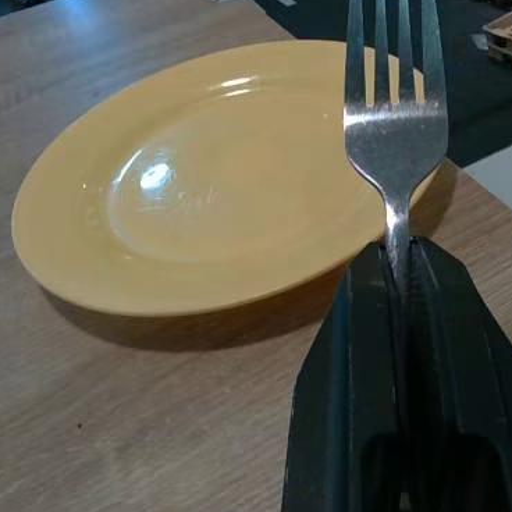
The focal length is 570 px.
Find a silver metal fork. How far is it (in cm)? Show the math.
Position in the image: (395, 139)
Endpoints: (344, 130), (447, 130)
Size in pixels = 447 − 344 = 103 px
True size ≈ 2.4 cm
Depth = focal length × true size ÷ size in pixels = 570 × 2.4 ÷ 103 = 13.3 cm
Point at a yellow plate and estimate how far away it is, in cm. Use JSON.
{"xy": [203, 191], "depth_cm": 27.4}
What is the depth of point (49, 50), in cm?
47.9
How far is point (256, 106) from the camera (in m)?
0.323
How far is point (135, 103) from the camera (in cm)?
33.7
